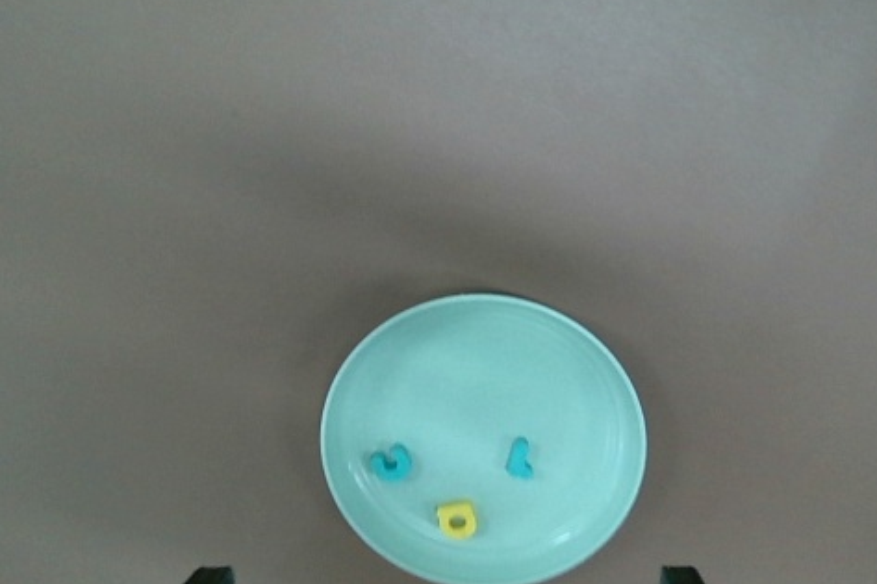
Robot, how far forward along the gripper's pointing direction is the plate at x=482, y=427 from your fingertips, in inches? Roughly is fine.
11 in

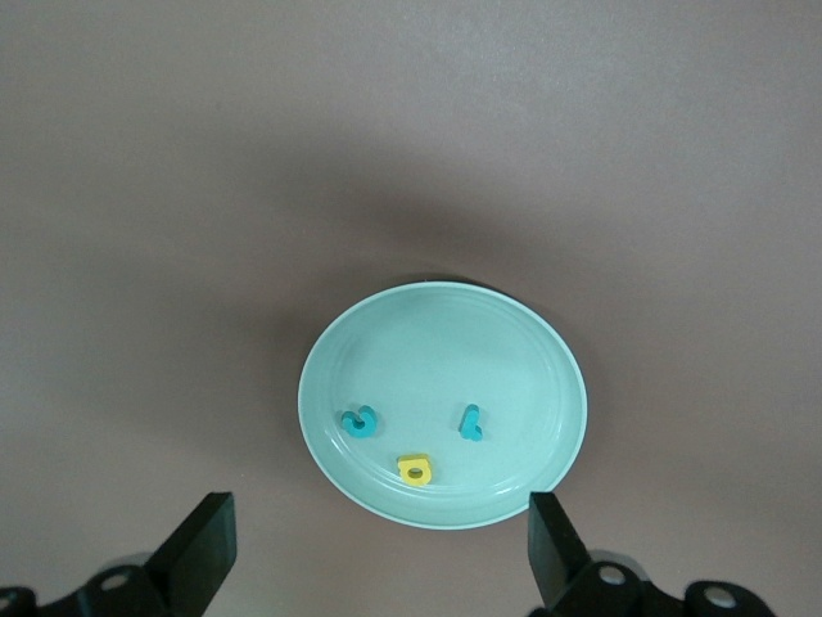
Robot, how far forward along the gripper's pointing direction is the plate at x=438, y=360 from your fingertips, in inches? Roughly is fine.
7 in

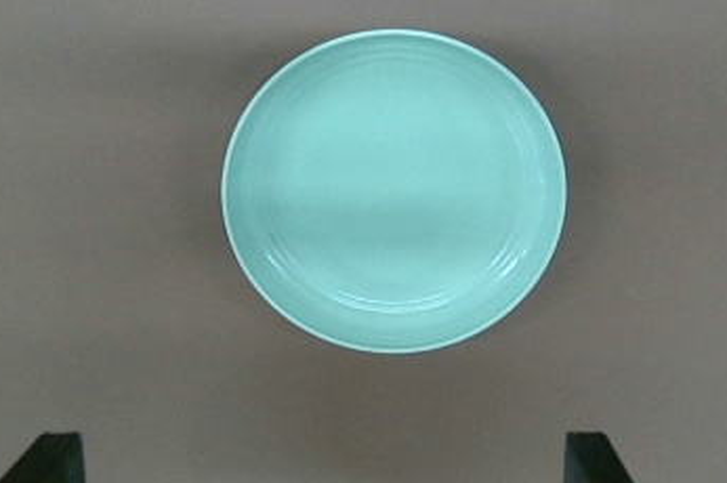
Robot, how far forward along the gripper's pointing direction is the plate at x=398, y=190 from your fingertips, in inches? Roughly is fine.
13 in

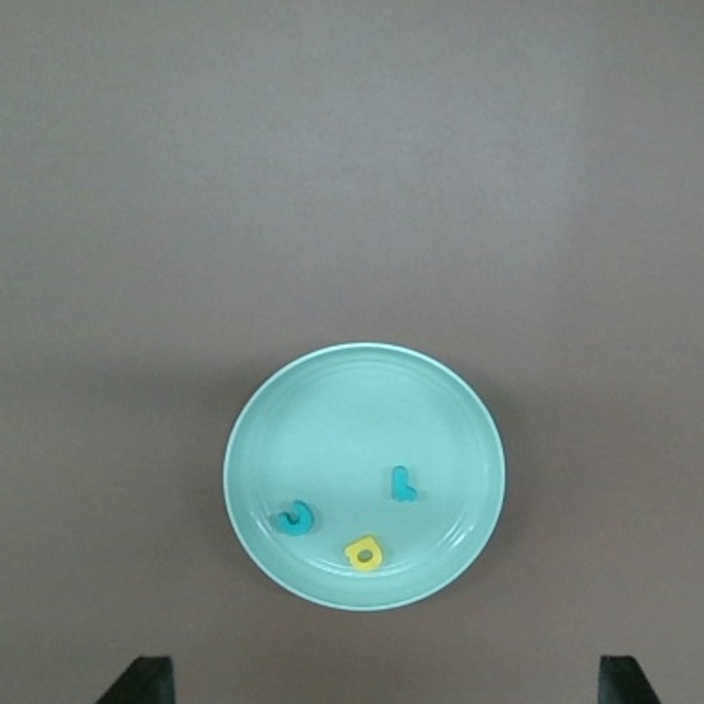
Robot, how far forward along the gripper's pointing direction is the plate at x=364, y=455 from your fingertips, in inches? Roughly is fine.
14 in

